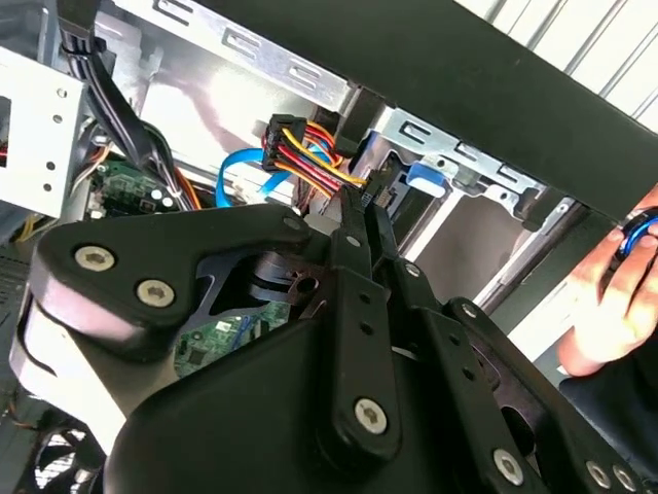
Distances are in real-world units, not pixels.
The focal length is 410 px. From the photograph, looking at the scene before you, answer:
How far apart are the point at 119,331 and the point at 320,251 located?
66mm

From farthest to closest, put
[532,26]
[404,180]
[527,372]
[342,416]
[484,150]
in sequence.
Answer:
[532,26] > [404,180] > [484,150] > [527,372] > [342,416]

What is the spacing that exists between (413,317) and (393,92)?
0.079 m

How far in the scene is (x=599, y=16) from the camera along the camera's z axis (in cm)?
29.1

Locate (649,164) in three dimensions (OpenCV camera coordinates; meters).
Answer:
(0.129, -0.032, 0.162)

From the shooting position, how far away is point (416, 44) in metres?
0.132

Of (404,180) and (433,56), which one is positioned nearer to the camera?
(433,56)

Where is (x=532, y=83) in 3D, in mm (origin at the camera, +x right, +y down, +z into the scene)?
(72, -56, 142)

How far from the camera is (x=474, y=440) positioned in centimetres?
6.9

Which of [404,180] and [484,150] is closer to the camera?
[484,150]

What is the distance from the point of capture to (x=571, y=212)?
17.8 cm

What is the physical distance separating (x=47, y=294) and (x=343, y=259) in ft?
0.231

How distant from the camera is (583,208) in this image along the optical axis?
0.575ft

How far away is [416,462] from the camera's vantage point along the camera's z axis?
0.230ft

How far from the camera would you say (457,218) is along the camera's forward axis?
0.933 ft

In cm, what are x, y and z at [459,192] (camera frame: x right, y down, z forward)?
(6.0, -2.3, 18.6)

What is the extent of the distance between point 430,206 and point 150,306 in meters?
0.147

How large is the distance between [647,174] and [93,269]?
19.8 cm

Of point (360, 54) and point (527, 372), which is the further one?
point (360, 54)

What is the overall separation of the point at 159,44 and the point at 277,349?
0.217 meters

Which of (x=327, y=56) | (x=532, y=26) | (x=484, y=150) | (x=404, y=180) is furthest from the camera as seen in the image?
(x=532, y=26)

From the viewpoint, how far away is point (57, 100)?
14.3cm

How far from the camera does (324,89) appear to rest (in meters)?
0.142
